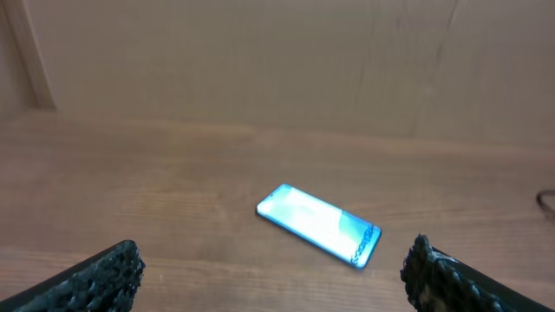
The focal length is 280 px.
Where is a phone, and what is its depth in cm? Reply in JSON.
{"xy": [345, 235], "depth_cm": 35.7}
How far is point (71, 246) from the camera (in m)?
0.324
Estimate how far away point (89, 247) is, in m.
0.325
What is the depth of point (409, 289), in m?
0.096
